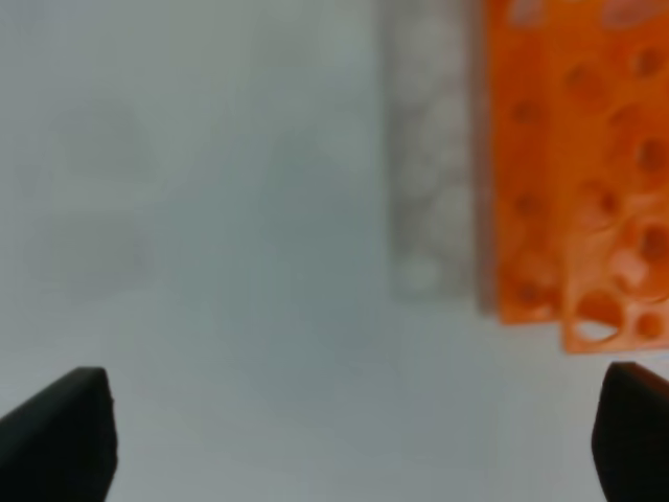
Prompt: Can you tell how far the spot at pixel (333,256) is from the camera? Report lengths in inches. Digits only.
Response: 9.9

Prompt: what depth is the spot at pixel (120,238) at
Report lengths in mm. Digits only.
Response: 241

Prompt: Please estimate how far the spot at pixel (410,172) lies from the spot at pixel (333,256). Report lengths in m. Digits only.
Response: 0.046

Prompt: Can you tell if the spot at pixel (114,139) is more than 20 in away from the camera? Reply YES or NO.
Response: NO

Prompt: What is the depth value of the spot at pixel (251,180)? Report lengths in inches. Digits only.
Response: 9.7

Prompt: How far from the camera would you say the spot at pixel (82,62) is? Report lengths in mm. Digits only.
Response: 237

